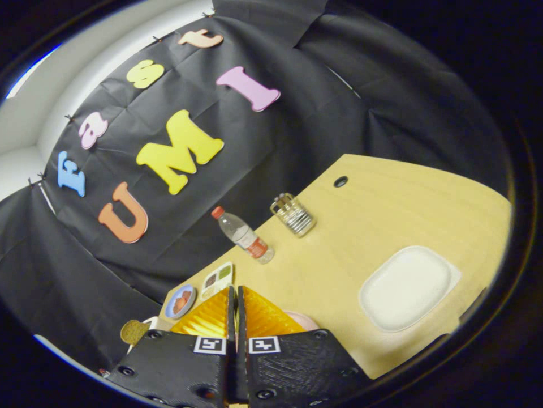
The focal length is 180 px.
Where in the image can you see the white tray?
(407, 288)

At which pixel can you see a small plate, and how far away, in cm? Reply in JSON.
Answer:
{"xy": [180, 301], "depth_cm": 58.6}

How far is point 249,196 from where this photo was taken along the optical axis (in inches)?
33.10

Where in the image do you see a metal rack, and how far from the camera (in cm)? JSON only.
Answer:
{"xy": [293, 215], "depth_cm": 49.0}

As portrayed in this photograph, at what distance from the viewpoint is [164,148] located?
2.329 ft

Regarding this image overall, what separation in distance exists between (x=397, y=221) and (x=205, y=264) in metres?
0.906

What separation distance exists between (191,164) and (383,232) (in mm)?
790

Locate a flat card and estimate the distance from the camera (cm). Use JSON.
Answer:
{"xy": [217, 279], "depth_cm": 59.4}

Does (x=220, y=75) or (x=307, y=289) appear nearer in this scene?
(x=307, y=289)

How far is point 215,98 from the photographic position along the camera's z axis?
2.232 ft

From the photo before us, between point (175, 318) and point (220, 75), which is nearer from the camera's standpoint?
point (175, 318)

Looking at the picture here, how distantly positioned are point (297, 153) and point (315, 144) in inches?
4.23

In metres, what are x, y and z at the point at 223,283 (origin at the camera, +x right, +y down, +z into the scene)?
(-0.153, 0.308, 0.548)

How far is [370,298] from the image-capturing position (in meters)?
0.224

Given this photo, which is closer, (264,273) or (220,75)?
(264,273)

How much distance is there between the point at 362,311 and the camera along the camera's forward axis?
21.9cm

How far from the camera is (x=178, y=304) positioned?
22.46 inches

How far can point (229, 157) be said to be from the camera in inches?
30.65

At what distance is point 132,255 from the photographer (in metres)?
0.757

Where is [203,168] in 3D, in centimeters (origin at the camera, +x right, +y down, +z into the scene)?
(-30.5, -18.7, 77.3)

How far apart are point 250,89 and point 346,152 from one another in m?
0.582

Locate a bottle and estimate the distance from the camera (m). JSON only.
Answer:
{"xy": [244, 234], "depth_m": 0.474}
